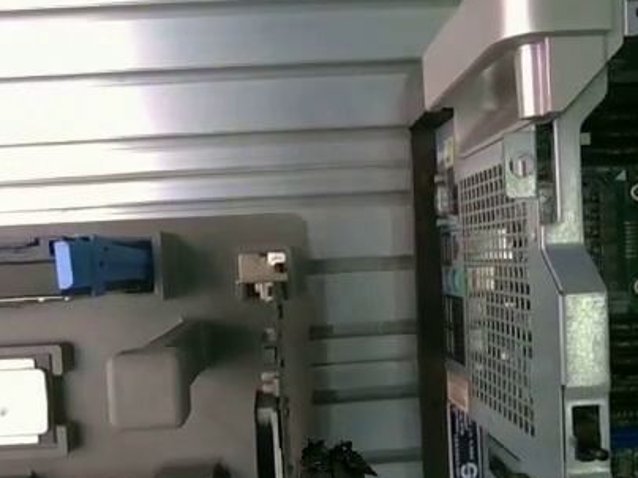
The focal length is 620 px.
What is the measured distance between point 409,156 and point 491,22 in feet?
0.510

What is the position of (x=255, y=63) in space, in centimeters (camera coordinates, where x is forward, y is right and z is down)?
(38.1, -3.9, -10.5)

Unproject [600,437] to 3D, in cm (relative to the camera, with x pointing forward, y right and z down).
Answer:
(21.5, 9.9, 7.0)

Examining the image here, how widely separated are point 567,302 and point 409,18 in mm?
233

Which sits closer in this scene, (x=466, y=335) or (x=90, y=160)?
(x=466, y=335)

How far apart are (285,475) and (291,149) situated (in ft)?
0.622

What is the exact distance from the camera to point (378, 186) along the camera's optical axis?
0.382 m

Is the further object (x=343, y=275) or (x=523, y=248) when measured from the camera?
(x=343, y=275)

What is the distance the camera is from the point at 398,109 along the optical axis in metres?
0.384

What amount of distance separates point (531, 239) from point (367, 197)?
0.155m

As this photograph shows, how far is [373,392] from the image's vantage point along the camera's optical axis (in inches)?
14.88

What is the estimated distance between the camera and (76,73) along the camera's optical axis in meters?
0.375

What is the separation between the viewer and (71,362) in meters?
0.360

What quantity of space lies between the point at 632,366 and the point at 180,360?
0.276 metres

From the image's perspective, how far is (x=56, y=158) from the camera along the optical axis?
372 millimetres

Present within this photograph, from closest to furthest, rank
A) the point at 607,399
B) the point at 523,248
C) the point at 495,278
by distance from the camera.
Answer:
the point at 607,399 → the point at 523,248 → the point at 495,278

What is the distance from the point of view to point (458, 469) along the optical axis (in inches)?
14.30

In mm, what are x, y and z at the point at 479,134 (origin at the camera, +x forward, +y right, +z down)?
(294, 74, -48)

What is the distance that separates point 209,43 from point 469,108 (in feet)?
0.541

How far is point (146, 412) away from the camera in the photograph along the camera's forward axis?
22.7 centimetres

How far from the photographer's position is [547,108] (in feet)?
0.731

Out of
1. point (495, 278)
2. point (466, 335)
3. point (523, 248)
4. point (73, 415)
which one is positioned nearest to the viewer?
point (523, 248)
